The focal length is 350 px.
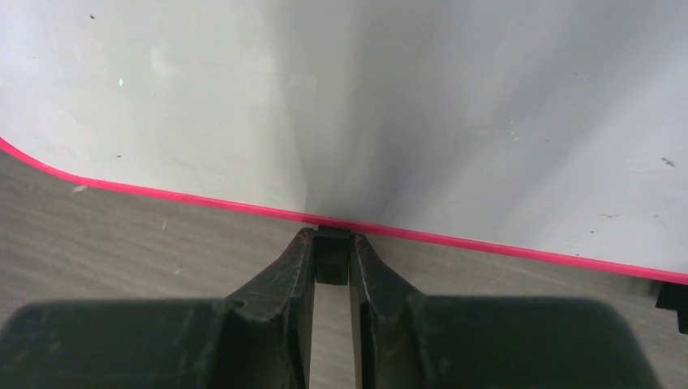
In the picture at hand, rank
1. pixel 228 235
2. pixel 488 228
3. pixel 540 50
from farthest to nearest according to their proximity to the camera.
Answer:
pixel 228 235
pixel 488 228
pixel 540 50

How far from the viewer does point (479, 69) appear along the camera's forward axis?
0.12 metres

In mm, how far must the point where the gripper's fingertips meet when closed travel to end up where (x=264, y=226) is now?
35

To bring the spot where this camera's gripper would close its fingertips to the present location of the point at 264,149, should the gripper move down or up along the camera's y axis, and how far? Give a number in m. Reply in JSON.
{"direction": "up", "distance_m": 0.038}

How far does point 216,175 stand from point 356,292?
3.11 inches

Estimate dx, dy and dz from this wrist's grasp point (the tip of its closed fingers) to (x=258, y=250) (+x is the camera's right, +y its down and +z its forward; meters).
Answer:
(-0.035, 0.006, 0.016)

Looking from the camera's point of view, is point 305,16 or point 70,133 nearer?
point 305,16

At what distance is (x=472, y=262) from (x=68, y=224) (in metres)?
0.20

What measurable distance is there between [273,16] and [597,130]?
0.393 feet

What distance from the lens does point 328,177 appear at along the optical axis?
13.9cm

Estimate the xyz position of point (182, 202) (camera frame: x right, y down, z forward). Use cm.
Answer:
(-7.5, 0.2, 16.6)

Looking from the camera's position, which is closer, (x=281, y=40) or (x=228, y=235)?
(x=281, y=40)

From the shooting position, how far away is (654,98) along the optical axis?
0.12 metres

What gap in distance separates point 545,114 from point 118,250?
0.652 feet

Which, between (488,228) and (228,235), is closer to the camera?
(488,228)

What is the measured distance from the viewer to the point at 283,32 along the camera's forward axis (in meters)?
0.12

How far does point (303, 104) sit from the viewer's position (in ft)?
0.43

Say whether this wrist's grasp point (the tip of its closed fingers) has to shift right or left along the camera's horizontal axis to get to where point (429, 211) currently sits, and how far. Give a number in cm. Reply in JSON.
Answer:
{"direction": "right", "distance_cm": 3.9}

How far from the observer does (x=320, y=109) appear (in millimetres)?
130

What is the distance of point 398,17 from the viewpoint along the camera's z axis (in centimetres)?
11.7

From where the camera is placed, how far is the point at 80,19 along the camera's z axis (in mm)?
130

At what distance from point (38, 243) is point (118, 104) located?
0.10 metres

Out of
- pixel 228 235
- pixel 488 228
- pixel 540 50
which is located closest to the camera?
pixel 540 50

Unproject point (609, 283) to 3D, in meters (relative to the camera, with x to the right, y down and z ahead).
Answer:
(0.117, 0.037, 0.151)

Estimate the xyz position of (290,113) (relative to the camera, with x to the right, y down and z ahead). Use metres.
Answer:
(-0.018, -0.032, 0.133)

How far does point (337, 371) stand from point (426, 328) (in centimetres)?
14.7

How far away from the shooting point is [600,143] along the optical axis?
12.2 cm
